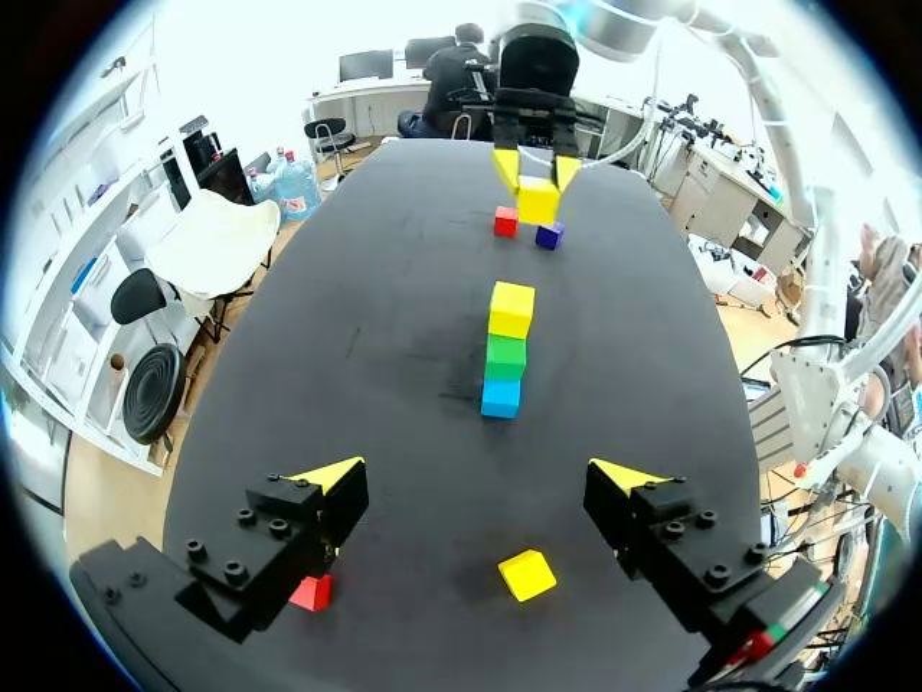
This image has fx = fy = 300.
If you moved straight from the lens to each object at the same pace, which trip, to the purple cube seen at (549, 237) or the green cube seen at (507, 359), would be quicker?
Options: the green cube | the purple cube
the green cube
Is the claim 'the green cube seen at (507, 359) is nearer the camera than the purple cube seen at (549, 237)' true?
Options: yes | no
yes
If pixel rows were numbered from the bottom of the photo upward, which of the green cube seen at (507, 359) or the yellow cube seen at (526, 573) would sit on a higher-numbered row?
Options: the green cube | the yellow cube
the green cube
